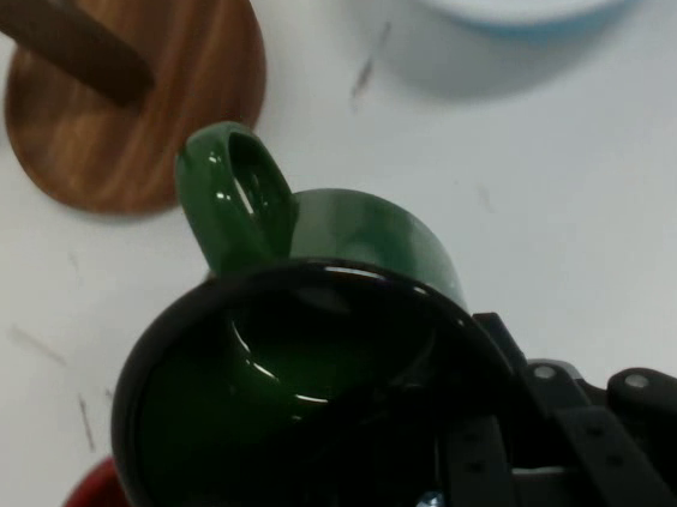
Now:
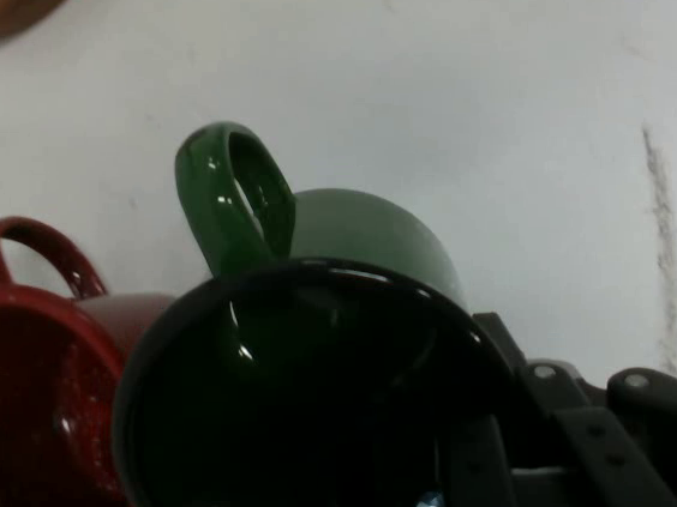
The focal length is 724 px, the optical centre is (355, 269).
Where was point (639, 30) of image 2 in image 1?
out of view
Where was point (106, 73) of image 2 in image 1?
hidden
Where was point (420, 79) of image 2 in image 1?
[516, 268]
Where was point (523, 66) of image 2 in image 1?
[607, 263]
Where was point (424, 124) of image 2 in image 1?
[519, 306]
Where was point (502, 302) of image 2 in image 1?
hidden
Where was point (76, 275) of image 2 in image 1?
hidden
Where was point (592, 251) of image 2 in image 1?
hidden
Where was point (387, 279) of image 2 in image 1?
moved
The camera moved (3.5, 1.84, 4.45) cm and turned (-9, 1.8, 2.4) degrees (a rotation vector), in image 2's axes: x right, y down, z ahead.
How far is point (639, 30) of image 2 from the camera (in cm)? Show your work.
Match in image 1: out of view, so can't triangulate
Depth ≈ 25.9 cm
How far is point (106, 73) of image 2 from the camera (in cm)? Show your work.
Match in image 1: hidden, so can't triangulate
Depth ≈ 30.3 cm
